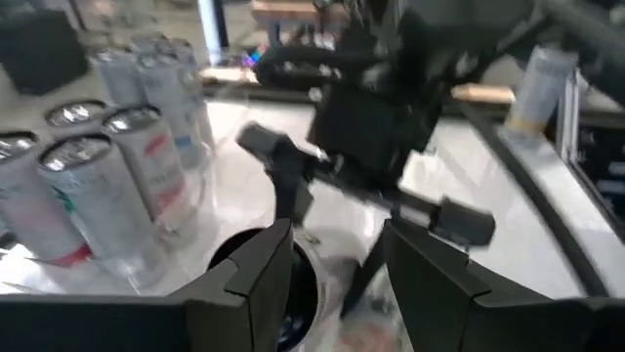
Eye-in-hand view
[request] Tell me by how much the spot at pixel 440,236 is farther from the camera than the spot at pixel 406,267. (in centimetres)
[reply] 10.0 centimetres
[request] The spot at pixel 18,139 or the spot at pixel 146,91: which one is nearer the camera?
[reply] The spot at pixel 18,139
[request] Am I right that the spot at pixel 426,110 is closer to the camera than the spot at pixel 59,24, or not? (yes/no)
[reply] Yes
